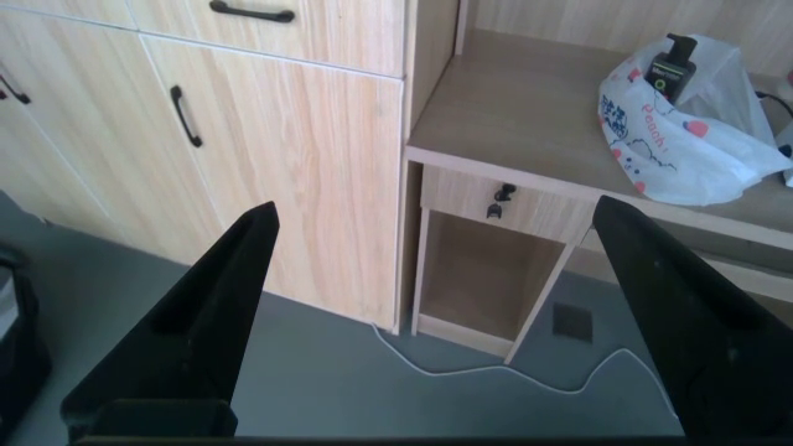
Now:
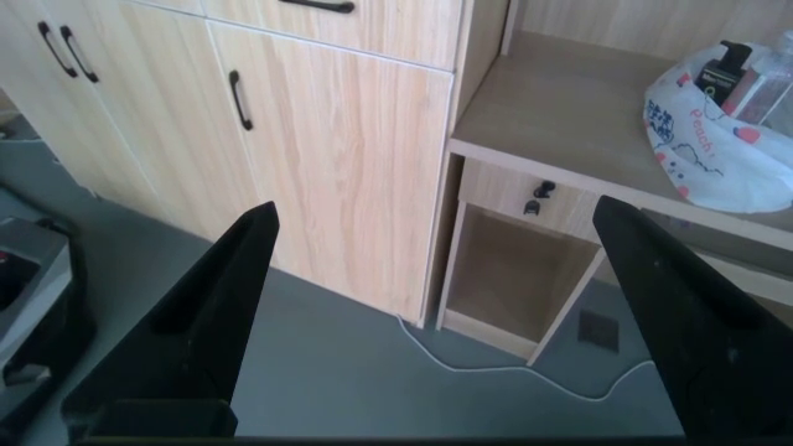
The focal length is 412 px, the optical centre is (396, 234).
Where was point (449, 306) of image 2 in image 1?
[422, 311]
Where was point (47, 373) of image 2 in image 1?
out of view
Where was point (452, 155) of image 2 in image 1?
[410, 163]
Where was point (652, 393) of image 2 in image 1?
[627, 381]
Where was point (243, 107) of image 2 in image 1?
[189, 123]
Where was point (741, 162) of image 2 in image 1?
[693, 156]
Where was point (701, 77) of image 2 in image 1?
[651, 71]
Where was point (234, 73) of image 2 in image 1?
[176, 89]
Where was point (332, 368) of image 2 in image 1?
[308, 384]
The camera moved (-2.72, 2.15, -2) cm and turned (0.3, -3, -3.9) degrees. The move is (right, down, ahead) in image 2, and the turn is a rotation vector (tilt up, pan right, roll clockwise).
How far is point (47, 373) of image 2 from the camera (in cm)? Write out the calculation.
Same point in image 1: out of view, so can't triangulate
Estimated depth ≈ 100.9 cm
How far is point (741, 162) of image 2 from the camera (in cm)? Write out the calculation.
Same point in image 1: (693, 156)
Lens distortion: small
Without the rotation = (693, 156) rotated by (-0.3, 3, 3.9) degrees = (732, 177)
Shift in y = 177 − 162 = 15 px
Pixels from centre = 177 − 234 = -57 px
Depth = (focal length × move down − pixels from centre × move ahead) / shift = (412 × 2.15 − (-57) × (-2)) / 15 = (885.8 − 114) / 15 = 771.8 / 15 = 51.5 cm
